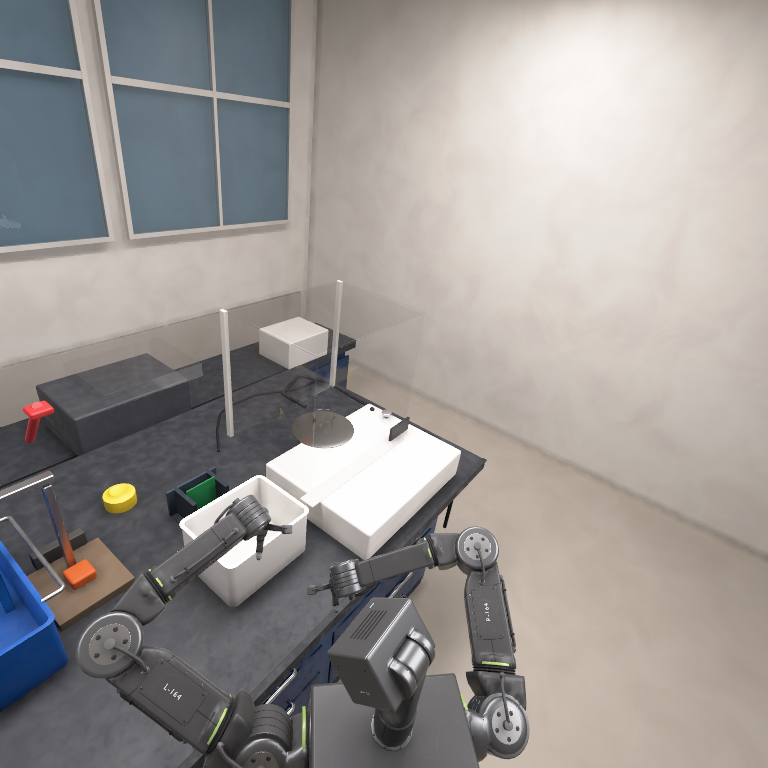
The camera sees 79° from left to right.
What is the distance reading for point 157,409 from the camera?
6.867 ft

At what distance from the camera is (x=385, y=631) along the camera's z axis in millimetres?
660

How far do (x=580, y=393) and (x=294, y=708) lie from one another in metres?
2.585

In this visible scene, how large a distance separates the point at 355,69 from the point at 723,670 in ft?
14.095

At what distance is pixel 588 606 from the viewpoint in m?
2.397

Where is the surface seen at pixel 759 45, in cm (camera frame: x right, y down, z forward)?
(175.2, -158.0, 214.9)

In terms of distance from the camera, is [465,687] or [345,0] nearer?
[465,687]

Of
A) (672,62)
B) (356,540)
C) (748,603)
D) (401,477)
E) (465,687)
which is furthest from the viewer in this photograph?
(748,603)

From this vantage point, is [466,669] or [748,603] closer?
[466,669]

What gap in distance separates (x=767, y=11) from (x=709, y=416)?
2.026 metres

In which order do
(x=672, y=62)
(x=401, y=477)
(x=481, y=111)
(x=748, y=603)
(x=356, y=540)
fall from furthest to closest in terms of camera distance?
(x=481, y=111), (x=748, y=603), (x=672, y=62), (x=401, y=477), (x=356, y=540)

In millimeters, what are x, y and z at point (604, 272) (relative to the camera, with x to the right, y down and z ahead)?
(1372, -694, 2865)

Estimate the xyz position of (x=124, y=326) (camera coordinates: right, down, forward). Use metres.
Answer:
(-1.799, -0.399, 3.193)

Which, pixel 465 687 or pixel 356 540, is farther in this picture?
pixel 465 687

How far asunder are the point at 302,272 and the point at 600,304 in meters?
2.645

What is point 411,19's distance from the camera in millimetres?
3055

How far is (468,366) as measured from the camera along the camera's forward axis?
368.8 centimetres

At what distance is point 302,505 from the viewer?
1474 millimetres

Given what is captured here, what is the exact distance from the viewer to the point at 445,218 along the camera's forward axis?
11.097ft

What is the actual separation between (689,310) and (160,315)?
348.1 cm

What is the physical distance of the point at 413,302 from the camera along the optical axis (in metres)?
3.801

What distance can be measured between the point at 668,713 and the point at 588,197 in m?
2.666

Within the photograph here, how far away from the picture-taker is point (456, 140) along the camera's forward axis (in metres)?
3.143
